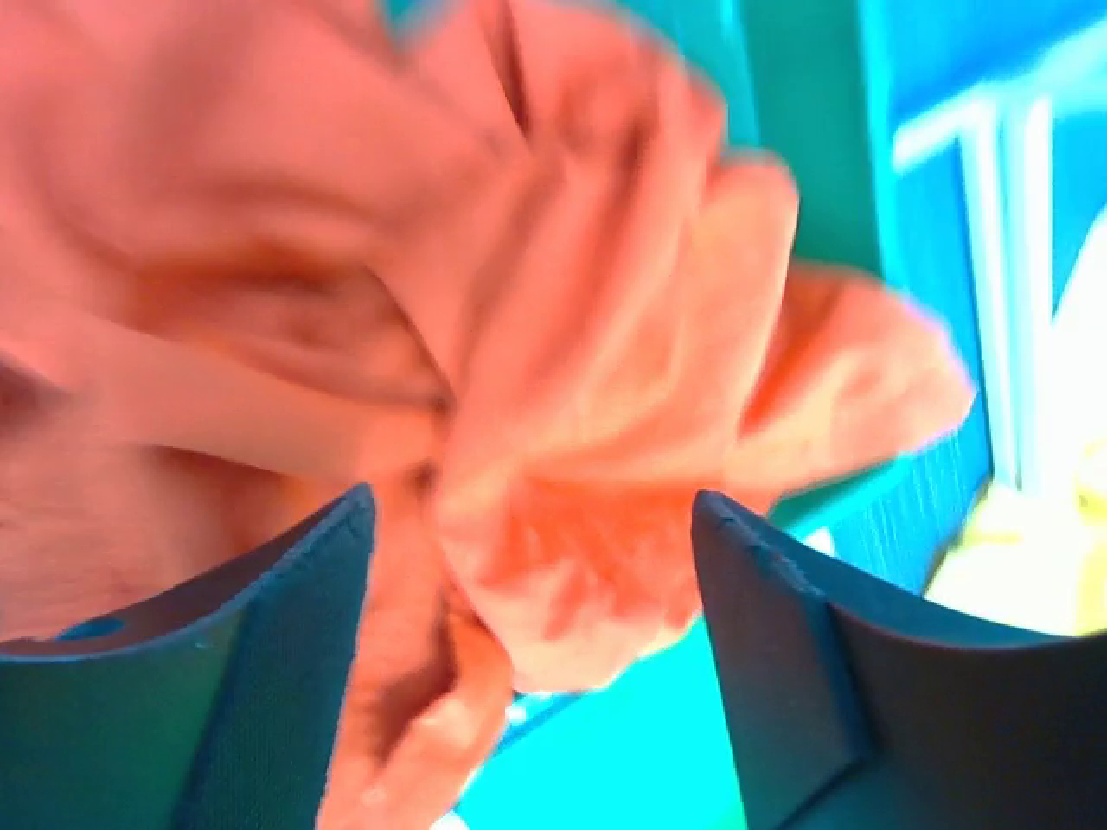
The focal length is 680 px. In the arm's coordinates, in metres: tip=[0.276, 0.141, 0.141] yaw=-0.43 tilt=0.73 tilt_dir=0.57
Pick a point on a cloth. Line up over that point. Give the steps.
Cloth: at (519, 313)
Going straight down, the gripper lands at: (477, 450)
Gap right in the picture ≈ 0.013 m
Gap up in the picture ≈ 0.036 m
Picture right, in the arm's axes = (cos(yaw), sin(yaw)) = (cos(-0.43), sin(-0.43)) = (0.909, -0.417)
Picture up, in the arm's axes = (-sin(yaw), cos(yaw)) = (0.417, 0.909)
Move = gap right × picture right + gap up × picture up = 0.013 × (0.909, -0.417) + 0.036 × (0.417, 0.909) = (0.027, 0.027) m
Target = tip + move = (0.276, 0.141) + (0.027, 0.027) = (0.303, 0.168) m
Length of the move = √(0.027² + 0.027²) = 0.038 m
Lined up to begin with (within 0.02 m)? 0.038 ≥ 0.02, so no
